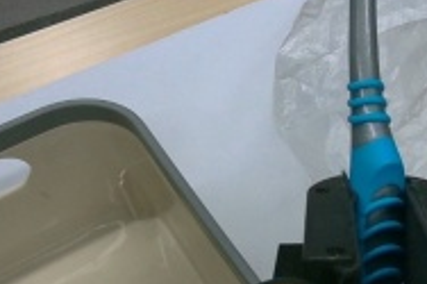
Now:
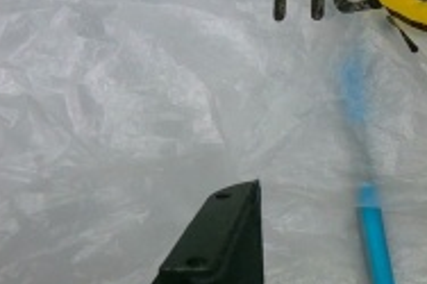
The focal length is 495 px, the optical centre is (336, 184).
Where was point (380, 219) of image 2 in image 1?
out of view
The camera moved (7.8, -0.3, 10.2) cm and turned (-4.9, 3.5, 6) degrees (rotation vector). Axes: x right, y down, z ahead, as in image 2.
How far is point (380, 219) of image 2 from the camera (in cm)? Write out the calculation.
In image 1: out of view, so can't triangulate
Depth by eye ~ 19.7 cm
